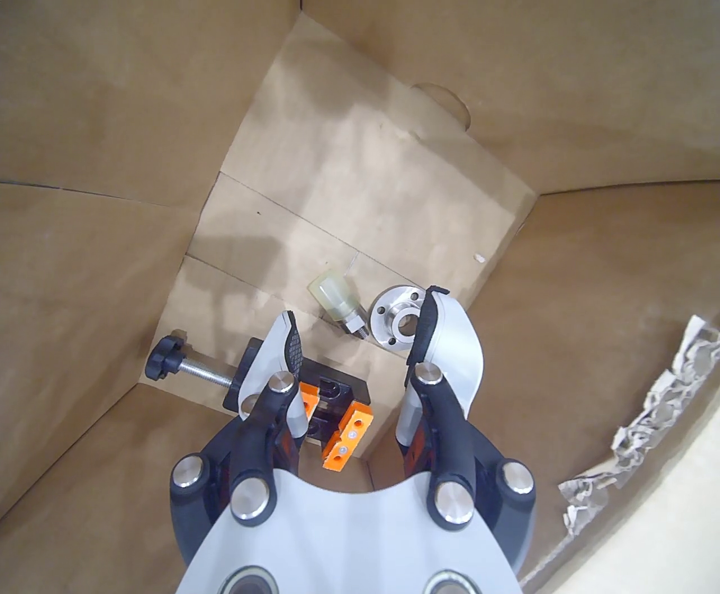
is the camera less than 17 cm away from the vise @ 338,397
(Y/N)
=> N.
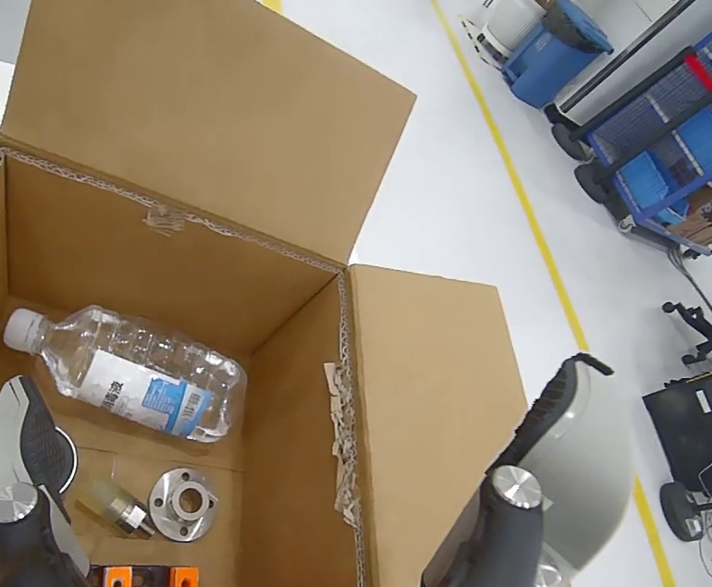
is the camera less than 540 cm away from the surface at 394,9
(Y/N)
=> Y.
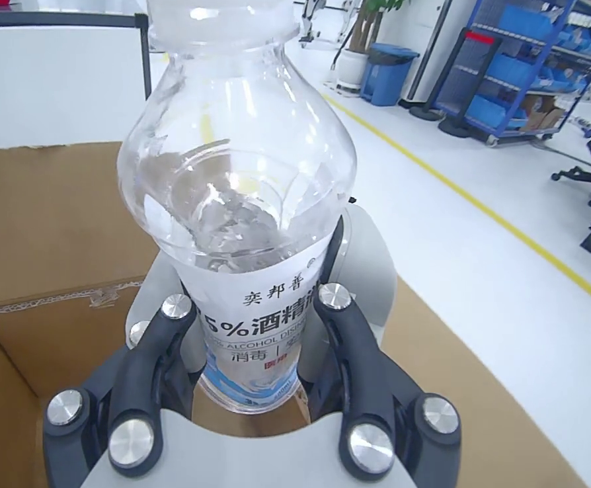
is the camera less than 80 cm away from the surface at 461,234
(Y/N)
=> N.
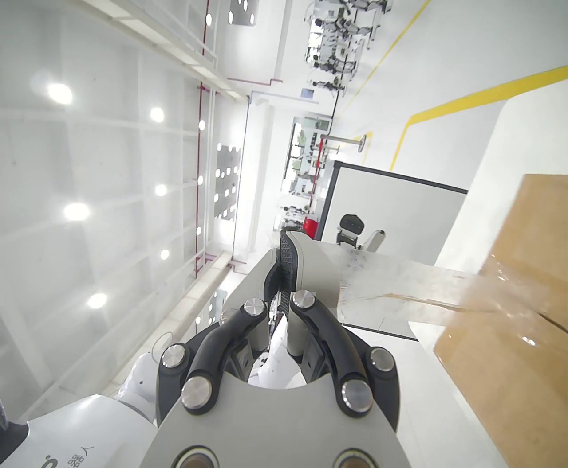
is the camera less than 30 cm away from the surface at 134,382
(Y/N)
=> N.
